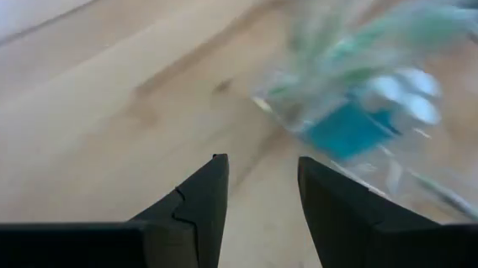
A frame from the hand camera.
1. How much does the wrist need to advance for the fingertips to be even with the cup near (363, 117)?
I'd say 11.0 cm.
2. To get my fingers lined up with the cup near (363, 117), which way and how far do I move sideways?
That's 8.9 cm to the right.
